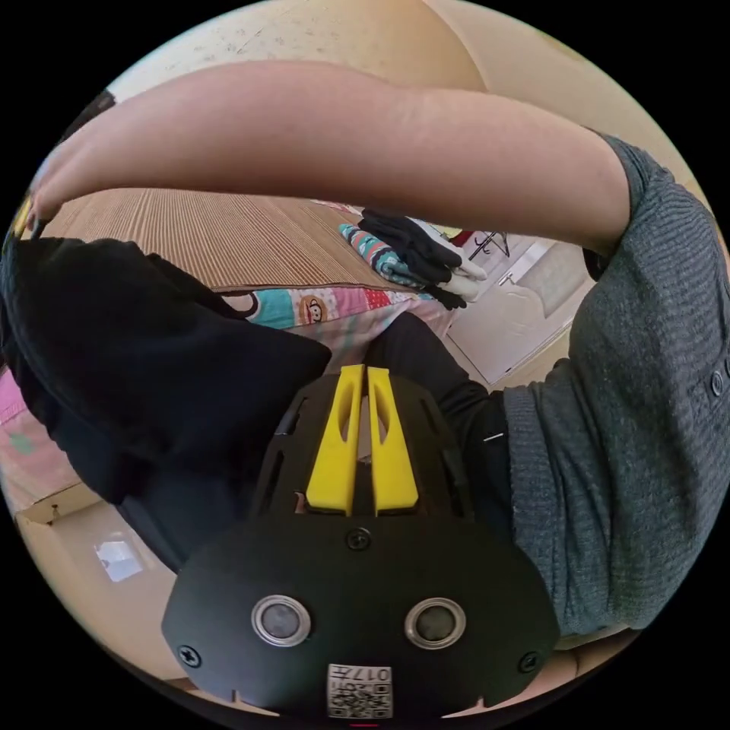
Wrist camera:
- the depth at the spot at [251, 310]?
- 29.7 cm
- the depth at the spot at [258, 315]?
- 30.6 cm
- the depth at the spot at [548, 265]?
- 153.4 cm
